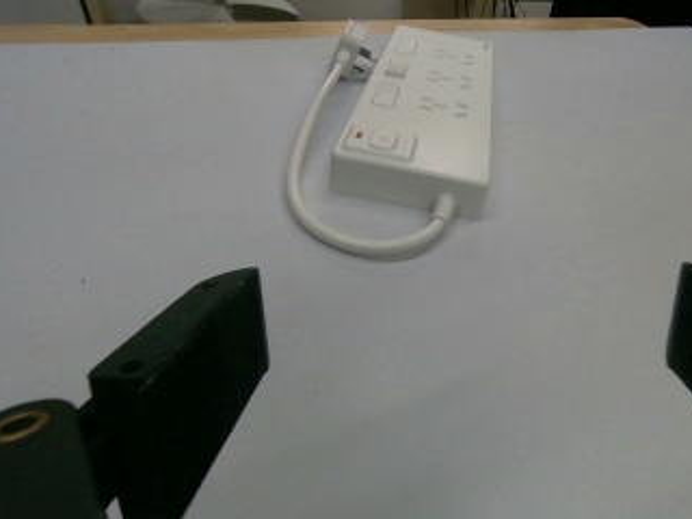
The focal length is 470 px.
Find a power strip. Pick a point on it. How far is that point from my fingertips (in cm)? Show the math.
Where the fingertips would meet: at (457, 290), depth ≈ 11.4 cm
Power strip: at (411, 148), depth ≈ 25.6 cm
Ahead = object depth − fingertip depth = 25.6 − 11.4 = 14.2 cm
Right of the fingertips ≈ -1.3 cm
Down from the fingertips ≈ -6.8 cm
Distance = √(ahead² + right² + down²) = √(14.2² + (-1.3)² + (-6.8)²) = 15.8 cm
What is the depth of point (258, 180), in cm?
25.9
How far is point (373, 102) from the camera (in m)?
0.289
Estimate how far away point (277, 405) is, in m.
0.169
